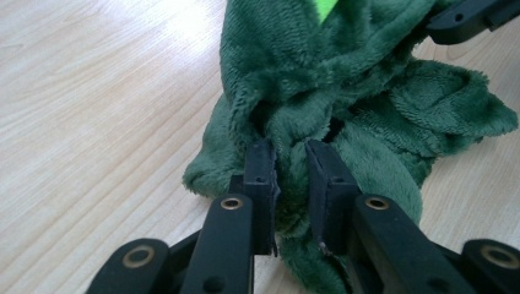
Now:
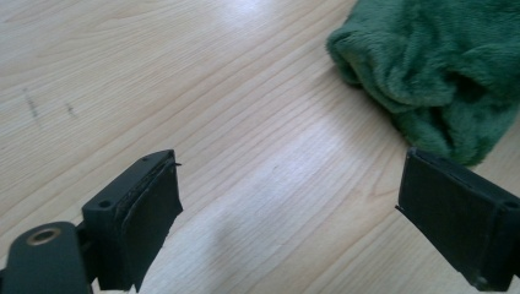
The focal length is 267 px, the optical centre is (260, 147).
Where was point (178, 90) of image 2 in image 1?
[11, 251]
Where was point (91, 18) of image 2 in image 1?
out of view
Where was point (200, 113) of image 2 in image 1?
[39, 283]
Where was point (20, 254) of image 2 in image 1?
on the gripper
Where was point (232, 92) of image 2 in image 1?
[85, 241]
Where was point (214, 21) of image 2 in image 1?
[67, 137]
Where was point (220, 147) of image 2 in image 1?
out of view
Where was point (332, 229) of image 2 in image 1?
out of view
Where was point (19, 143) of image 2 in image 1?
out of view
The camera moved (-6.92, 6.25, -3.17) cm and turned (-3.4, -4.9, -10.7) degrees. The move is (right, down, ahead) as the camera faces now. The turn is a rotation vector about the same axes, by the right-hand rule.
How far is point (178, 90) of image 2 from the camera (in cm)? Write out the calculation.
Same point in image 1: (11, 251)
Lens distortion: small
Without the rotation = (11, 251) rotated by (3.4, 4.9, 10.7) degrees = (42, 185)
Disparity in x = 42 - 178 = -136 px
Pixels from centre = 42 - 260 = -218 px
Depth = (focal length · move right - pixels from centre · move ahead) / disparity = (267 · (-6.92) - (-218) · (-3.17)) / (-136) = (-1847.64 - 691.06) / (-136) = -2538.7 / (-136) = 18.7 cm
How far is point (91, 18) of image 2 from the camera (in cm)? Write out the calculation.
Same point in image 1: out of view, so can't triangulate
Estimated depth ≈ 21.9 cm
